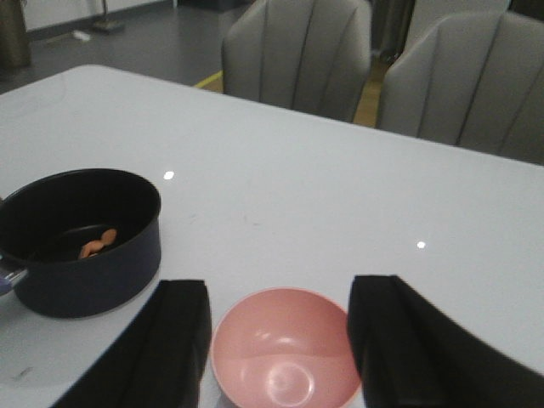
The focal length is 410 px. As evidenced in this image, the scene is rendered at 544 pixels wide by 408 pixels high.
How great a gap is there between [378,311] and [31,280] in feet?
1.301

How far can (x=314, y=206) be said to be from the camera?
2.049 feet

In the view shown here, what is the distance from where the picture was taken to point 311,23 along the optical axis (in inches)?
49.41

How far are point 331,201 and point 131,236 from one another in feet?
0.959

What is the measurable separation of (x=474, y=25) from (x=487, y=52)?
77mm

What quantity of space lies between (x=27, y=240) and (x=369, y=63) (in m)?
0.949

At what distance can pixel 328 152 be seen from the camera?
76.3 cm

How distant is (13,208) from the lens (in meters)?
0.458

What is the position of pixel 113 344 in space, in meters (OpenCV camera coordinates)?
(-0.032, 0.030, 0.083)

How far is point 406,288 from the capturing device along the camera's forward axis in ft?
0.330

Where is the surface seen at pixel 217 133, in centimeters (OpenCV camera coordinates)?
(-11.3, -11.9, 80.9)

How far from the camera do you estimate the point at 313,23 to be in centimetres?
125.1

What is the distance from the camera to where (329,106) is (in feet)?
4.127

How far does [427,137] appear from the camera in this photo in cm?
119.1

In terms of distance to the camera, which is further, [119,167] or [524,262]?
[119,167]

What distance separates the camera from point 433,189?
674 mm

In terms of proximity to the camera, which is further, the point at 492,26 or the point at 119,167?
the point at 492,26

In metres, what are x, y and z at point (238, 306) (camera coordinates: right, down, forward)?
(-0.034, 0.103, 0.386)

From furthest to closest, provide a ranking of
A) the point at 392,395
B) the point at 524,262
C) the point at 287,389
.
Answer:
the point at 524,262 > the point at 287,389 > the point at 392,395

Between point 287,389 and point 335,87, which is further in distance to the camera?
point 335,87

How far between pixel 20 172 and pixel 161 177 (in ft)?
0.736

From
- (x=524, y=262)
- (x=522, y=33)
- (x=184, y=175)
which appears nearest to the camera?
(x=524, y=262)

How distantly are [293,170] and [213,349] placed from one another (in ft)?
1.338
